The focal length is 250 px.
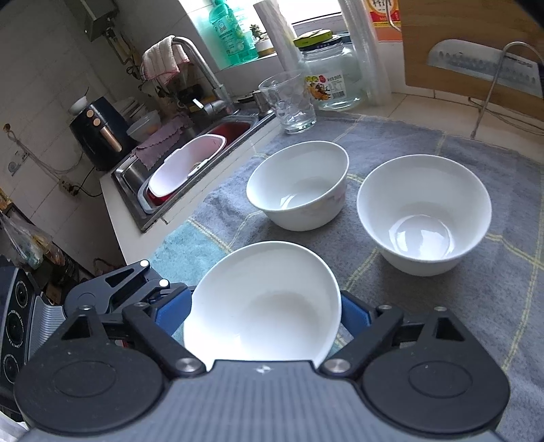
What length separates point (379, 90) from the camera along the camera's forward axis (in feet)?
1.187

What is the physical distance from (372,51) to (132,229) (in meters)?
0.551

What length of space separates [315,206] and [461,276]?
0.143m

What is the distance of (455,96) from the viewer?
11.55 inches

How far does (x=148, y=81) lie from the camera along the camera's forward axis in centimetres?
102.0

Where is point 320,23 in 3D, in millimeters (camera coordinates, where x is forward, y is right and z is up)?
(469, 147, 533)

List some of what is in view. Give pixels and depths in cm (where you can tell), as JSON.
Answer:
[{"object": "glass", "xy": [289, 102]}, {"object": "jar", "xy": [330, 82], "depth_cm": 37.4}, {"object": "red basin", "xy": [237, 130]}]

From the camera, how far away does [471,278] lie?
5.98 inches

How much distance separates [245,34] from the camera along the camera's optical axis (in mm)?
584

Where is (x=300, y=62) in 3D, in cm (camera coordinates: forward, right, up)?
(38.6, 6.9, 31.2)

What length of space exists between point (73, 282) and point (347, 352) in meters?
2.082

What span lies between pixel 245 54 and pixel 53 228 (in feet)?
5.828

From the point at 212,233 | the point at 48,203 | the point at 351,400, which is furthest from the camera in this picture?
the point at 48,203

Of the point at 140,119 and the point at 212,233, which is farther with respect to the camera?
the point at 140,119

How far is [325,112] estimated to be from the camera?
426mm

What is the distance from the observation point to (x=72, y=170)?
4.577 feet

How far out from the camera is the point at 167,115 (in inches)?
41.04

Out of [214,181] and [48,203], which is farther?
[48,203]
